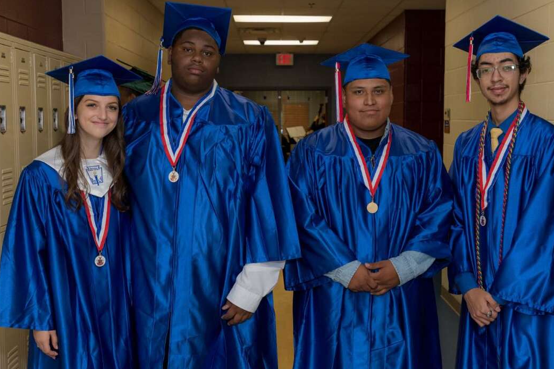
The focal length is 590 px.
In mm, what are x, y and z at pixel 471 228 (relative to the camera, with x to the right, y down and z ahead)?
(720, 165, 2186)

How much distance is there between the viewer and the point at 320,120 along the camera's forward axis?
40.0 feet

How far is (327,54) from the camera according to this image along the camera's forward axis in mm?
12021

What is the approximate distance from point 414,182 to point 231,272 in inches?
29.7

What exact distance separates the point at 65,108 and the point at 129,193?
1760 millimetres

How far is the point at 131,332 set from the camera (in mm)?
2017

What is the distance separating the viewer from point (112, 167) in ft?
6.56

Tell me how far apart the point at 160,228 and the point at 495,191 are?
3.88ft

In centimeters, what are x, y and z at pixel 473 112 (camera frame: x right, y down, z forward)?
(144, -53, 433)

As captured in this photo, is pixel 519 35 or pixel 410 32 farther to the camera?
pixel 410 32

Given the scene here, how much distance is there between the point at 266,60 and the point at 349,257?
10.1m

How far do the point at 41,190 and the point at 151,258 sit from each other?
1.36 ft

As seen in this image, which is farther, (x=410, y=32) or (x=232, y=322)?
(x=410, y=32)

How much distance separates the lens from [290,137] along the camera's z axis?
37.0ft

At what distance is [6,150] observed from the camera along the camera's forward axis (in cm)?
283

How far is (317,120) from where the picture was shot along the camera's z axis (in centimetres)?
1172

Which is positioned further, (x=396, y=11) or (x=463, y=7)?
(x=396, y=11)

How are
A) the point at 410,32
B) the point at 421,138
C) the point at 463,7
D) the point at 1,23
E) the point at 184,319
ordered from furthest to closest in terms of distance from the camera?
1. the point at 410,32
2. the point at 463,7
3. the point at 1,23
4. the point at 421,138
5. the point at 184,319

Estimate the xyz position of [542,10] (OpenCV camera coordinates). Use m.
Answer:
(1.45, -0.95, 3.22)

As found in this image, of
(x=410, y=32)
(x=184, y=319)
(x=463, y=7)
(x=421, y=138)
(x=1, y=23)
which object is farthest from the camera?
(x=410, y=32)

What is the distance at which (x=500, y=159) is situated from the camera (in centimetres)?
212

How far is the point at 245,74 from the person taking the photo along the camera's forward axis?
38.9ft

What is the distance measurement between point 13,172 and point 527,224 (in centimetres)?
233
